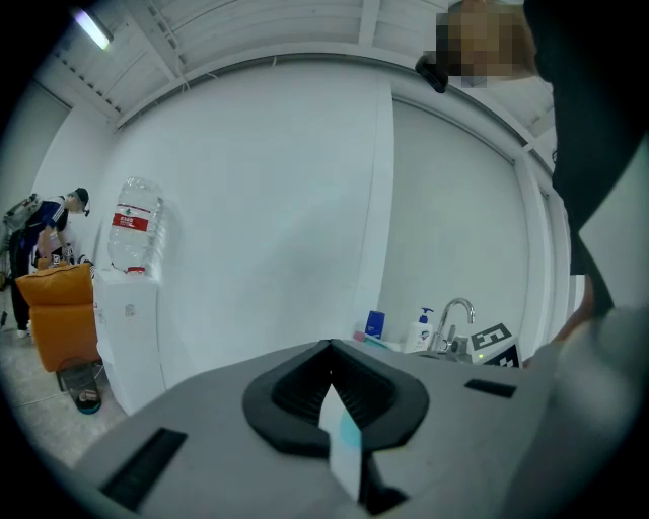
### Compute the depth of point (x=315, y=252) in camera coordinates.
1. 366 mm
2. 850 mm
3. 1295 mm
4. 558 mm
4

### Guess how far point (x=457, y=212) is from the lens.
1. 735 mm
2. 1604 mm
1

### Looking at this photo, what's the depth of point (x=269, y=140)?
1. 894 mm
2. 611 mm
2

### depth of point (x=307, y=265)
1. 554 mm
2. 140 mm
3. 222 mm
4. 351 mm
1

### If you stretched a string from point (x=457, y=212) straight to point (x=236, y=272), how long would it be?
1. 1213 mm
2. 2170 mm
1

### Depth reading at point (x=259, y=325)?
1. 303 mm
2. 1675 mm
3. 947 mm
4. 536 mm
4

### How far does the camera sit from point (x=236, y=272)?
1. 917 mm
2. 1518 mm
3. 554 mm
3

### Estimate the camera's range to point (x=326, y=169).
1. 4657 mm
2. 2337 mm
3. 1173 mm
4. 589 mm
4

